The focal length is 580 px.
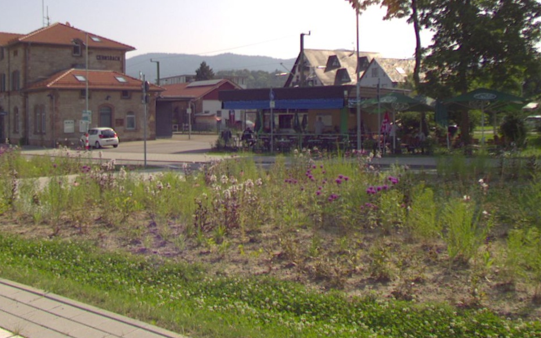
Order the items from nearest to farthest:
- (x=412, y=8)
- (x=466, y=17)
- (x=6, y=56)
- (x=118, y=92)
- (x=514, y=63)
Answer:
(x=514, y=63)
(x=466, y=17)
(x=412, y=8)
(x=118, y=92)
(x=6, y=56)

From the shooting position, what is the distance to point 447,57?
26.1m

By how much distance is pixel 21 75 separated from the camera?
4679 centimetres

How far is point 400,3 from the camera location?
32.6 metres

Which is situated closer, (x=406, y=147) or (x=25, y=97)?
(x=406, y=147)

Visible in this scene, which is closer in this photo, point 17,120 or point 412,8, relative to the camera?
point 412,8

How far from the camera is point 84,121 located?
125ft

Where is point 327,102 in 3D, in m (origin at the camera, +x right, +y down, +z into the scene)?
(3.00, -3.58, 32.02)

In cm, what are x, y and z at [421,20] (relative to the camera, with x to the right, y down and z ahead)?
(725, -707, 2868)

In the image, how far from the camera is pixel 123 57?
2065 inches

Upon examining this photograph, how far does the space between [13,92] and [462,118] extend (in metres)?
36.7

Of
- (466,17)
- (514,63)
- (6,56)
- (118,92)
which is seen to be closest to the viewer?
(514,63)

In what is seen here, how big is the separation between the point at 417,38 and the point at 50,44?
30.4 m

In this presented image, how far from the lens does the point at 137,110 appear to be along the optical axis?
155ft

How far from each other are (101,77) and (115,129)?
14.8ft

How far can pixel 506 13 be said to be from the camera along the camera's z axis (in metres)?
26.7

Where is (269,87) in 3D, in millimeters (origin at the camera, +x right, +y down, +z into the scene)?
(-92, -3868, 28008)

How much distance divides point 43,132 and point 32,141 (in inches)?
82.5

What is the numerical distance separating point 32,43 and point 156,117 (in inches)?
509

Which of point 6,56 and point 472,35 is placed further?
point 6,56

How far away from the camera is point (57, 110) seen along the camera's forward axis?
42.6 meters

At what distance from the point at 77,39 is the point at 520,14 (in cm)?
3641

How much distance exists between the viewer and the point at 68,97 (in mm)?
43149
